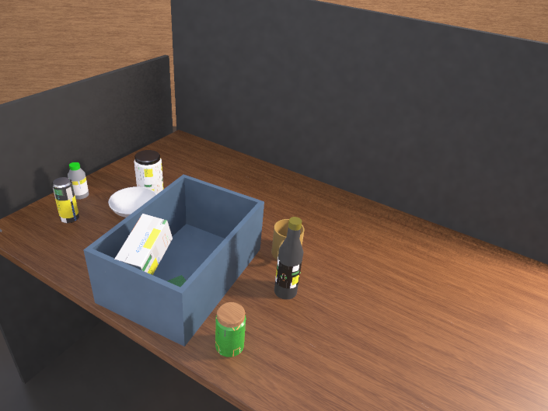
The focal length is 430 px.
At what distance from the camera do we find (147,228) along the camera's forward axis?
3.218ft

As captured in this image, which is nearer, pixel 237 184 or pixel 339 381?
pixel 339 381

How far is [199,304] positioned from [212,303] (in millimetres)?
76

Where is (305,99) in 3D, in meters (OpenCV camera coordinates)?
(0.106, -0.361, 1.466)

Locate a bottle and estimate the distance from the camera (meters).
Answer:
[78,180], 1.341 meters

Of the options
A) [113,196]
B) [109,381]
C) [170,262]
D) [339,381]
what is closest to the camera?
[339,381]

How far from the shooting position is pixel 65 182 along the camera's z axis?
3.978 feet

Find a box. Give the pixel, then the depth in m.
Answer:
(146, 244), 0.954 m

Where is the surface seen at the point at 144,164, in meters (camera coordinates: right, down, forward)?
(-0.408, -0.130, 1.346)

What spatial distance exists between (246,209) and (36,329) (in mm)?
1031

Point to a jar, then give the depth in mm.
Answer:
(148,170), 1357 mm

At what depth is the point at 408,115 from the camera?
131.2cm

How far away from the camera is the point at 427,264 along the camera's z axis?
126.5cm

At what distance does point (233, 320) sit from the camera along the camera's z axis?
89.4 centimetres

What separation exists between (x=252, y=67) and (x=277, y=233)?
659 mm

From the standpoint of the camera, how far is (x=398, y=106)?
4.314 ft

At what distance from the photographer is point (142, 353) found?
1.82m

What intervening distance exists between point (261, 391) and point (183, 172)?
0.89 metres

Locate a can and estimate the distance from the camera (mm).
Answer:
(65, 200), 1226 mm

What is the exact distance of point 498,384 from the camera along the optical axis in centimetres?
95.9

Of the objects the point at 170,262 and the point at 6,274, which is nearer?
the point at 170,262
